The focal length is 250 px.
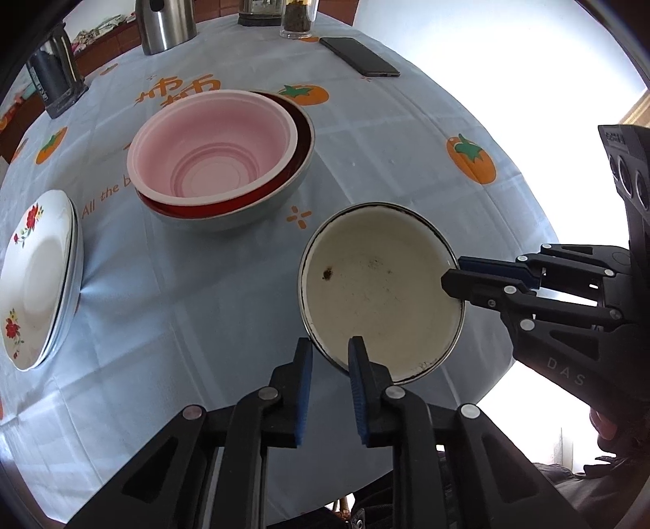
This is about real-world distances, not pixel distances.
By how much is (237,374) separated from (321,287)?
0.276ft

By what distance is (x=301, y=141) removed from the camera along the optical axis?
0.472 feet

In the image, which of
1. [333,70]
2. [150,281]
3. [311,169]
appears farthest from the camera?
[333,70]

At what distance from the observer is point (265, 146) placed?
0.552ft

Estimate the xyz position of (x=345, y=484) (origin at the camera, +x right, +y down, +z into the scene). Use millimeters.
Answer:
(14, 154, 142)

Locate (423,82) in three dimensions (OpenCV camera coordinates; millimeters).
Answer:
(161, -333, 301)

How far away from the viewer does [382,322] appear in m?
0.17

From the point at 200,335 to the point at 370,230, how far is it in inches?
5.45

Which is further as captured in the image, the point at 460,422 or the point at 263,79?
the point at 263,79

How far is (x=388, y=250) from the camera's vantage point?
0.17 m

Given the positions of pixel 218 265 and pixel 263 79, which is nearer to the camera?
pixel 218 265

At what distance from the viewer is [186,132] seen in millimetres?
151

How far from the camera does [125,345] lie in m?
0.14

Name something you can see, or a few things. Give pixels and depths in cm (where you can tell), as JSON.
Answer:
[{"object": "pink bowl", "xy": [215, 150], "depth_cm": 17.5}, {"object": "red-lined steel bowl", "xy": [284, 191], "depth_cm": 13.3}, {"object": "steel kettle", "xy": [164, 24]}, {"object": "glass jar", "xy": [298, 18]}, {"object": "black phone", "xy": [360, 56]}, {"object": "dark flask", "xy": [56, 81]}]

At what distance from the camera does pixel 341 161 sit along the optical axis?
0.706 feet

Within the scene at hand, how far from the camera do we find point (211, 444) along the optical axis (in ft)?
0.20

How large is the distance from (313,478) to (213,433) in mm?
127

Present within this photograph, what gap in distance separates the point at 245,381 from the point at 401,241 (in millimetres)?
144
